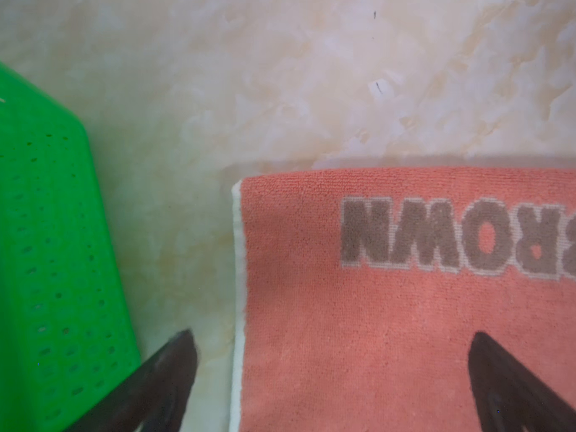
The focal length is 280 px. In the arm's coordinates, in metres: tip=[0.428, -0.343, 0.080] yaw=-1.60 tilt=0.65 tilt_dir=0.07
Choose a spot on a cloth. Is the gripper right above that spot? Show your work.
Cloth: at (331, 337)
Where the gripper would land: (336, 304)
Offset right in the picture ~ -0.003 m
Offset up in the picture ~ -0.016 m
Picture right, in the arm's axes = (cos(yaw), sin(yaw)) = (cos(-1.60), sin(-1.60)) = (-0.029, -1.000)
Picture up, in the arm's axes = (-sin(yaw), cos(yaw)) = (1.000, -0.029)
Move = offset right * picture right + offset up * picture up = -0.003 * (-0.029, -1.000) + (-0.016) * (1.000, -0.029) = (-0.016, 0.003) m
Target = tip + move = (0.428, -0.343) + (-0.016, 0.003) = (0.412, -0.340) m
Distance to move = sqrt((-0.016)**2 + 0.003**2) = 0.016 m
Lined up (within 0.02 m)? 0.016 < 0.02, so yes
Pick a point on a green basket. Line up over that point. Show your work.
Green basket: at (23, 240)
Where the gripper would land: (336, 304)
Offset right in the picture ~ -0.121 m
Offset up in the picture ~ 0.034 m
Picture right, in the arm's axes = (cos(yaw), sin(yaw)) = (cos(-1.60), sin(-1.60)) = (-0.029, -1.000)
Picture up, in the arm's axes = (-sin(yaw), cos(yaw)) = (1.000, -0.029)
Move = offset right * picture right + offset up * picture up = -0.121 * (-0.029, -1.000) + 0.034 * (1.000, -0.029) = (0.038, 0.120) m
Target = tip + move = (0.428, -0.343) + (0.038, 0.120) = (0.466, -0.223) m
Distance to move = sqrt(0.038**2 + 0.120**2) = 0.126 m
Already lined up (within 0.02 m)? 0.126 >= 0.02, so no
